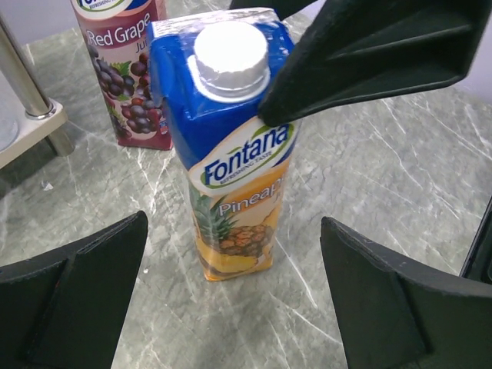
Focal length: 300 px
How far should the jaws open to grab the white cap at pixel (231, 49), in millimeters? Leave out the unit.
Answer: 27
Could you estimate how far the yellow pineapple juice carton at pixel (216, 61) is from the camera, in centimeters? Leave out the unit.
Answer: 11.3
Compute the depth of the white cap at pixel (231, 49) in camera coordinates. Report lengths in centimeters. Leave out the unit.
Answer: 11.5
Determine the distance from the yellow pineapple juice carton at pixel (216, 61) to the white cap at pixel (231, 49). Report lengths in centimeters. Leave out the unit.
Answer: 0.8
